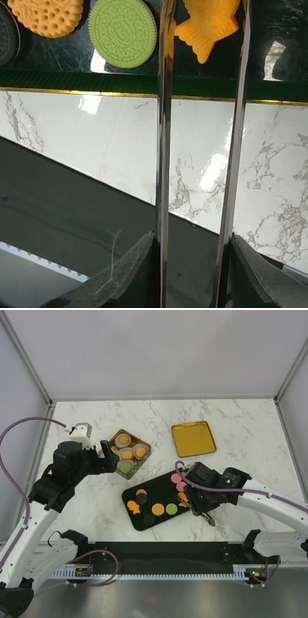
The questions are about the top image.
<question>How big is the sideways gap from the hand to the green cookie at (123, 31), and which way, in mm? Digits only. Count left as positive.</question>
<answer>+44</answer>
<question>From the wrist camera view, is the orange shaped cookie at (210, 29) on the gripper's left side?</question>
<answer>nope</answer>
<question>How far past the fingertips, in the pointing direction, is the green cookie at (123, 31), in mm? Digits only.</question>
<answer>131</answer>
